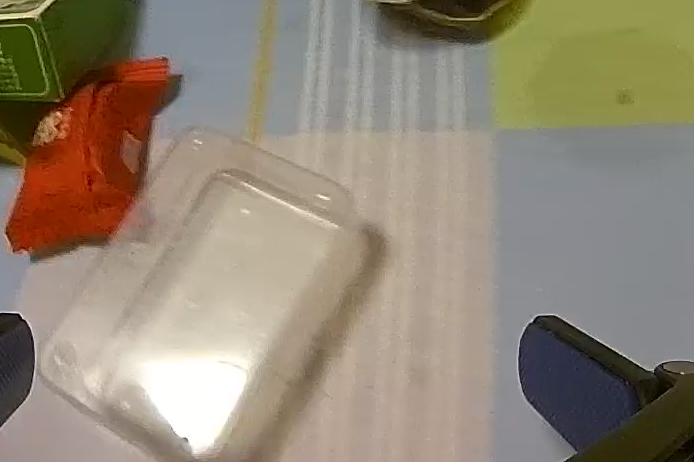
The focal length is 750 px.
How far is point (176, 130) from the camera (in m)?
0.25
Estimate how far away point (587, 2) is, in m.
0.24
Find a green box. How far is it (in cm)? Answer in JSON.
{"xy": [19, 35], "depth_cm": 22.2}
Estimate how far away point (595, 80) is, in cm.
22.6
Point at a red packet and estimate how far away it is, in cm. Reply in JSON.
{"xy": [80, 175], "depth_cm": 21.9}
